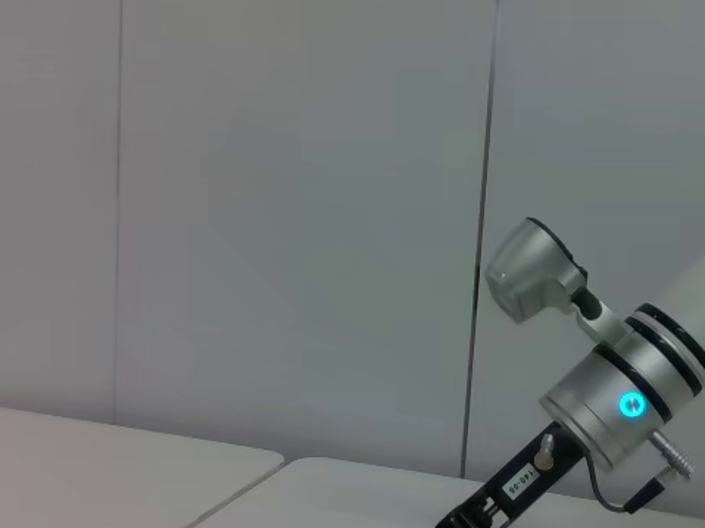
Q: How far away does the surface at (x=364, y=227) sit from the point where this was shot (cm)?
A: 84.4 centimeters
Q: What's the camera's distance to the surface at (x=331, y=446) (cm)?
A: 87.8 centimeters
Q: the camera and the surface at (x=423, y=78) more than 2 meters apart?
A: No
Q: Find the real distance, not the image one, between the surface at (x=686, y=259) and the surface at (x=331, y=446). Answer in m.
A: 0.375 meters
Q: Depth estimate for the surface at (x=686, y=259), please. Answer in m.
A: 0.761 meters
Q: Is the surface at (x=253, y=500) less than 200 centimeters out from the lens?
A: Yes
